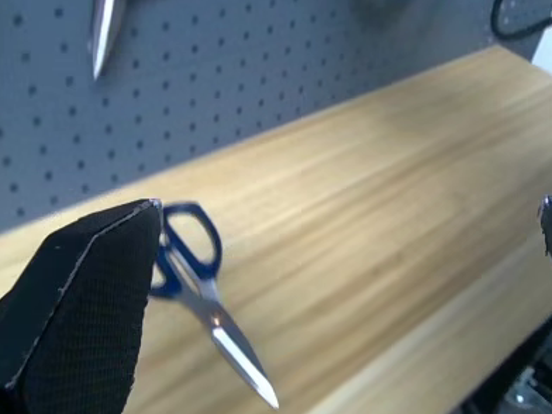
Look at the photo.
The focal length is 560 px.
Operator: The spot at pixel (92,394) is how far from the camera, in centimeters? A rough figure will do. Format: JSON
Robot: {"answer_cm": 7}
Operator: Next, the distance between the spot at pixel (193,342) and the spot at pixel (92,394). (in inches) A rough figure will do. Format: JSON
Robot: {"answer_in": 12}
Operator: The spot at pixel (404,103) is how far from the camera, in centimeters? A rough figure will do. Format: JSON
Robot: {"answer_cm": 60}
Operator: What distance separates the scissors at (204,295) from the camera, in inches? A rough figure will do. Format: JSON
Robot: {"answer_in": 16}
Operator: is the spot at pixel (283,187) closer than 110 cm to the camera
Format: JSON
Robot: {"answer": true}
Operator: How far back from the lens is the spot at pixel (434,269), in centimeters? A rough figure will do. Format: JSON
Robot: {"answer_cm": 44}
